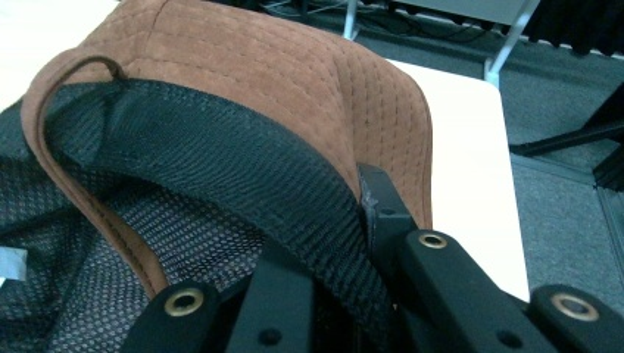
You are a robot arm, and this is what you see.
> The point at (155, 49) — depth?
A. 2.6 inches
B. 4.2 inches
B
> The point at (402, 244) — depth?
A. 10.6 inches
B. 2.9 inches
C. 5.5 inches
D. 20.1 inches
B
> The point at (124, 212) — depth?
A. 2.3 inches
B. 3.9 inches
B
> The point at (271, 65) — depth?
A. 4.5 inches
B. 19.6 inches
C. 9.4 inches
A
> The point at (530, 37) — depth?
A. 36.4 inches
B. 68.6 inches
B
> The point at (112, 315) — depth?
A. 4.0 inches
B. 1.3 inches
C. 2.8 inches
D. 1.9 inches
A
